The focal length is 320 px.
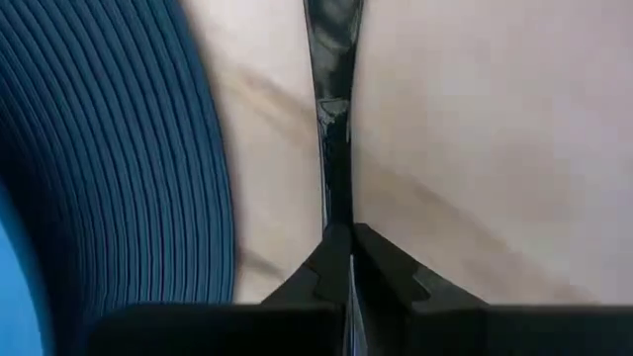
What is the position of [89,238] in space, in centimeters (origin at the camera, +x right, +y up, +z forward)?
(-9.1, -2.4, 12.7)

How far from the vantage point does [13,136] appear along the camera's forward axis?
11.9 cm

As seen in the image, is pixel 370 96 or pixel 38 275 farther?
pixel 38 275

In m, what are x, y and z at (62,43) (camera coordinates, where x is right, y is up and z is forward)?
(-0.085, 0.045, 0.105)

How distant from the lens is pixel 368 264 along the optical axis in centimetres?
8.0

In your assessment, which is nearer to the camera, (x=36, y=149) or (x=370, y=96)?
(x=370, y=96)

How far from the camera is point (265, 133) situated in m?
0.11

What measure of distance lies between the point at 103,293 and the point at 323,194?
105 mm

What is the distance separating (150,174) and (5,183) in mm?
64

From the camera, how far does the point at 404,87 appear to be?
9.6 cm

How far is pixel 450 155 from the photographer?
10.0 cm

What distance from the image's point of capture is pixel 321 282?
0.07 metres

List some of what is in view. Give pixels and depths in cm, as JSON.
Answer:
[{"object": "dark knife", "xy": [334, 148], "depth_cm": 10.3}]

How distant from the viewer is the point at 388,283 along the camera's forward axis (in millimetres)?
66

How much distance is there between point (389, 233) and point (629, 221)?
72 millimetres

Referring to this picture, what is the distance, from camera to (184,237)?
120 mm
